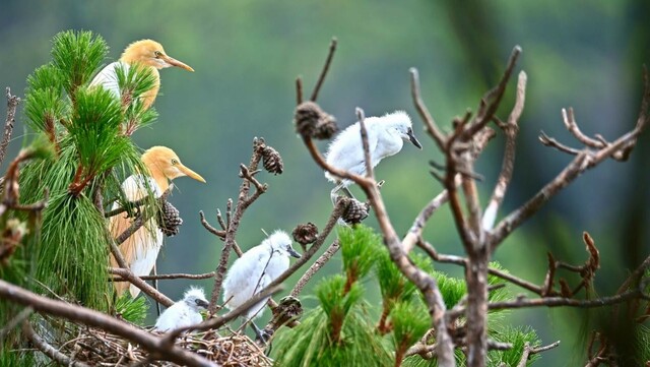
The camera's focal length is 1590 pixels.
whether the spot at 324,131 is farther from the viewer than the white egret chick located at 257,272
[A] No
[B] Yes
A
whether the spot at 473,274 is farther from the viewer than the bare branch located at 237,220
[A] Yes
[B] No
B
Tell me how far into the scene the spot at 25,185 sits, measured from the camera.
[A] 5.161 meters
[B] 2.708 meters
B
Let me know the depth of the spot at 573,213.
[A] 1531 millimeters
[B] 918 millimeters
A
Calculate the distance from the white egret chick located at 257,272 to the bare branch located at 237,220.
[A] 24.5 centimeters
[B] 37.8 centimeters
B
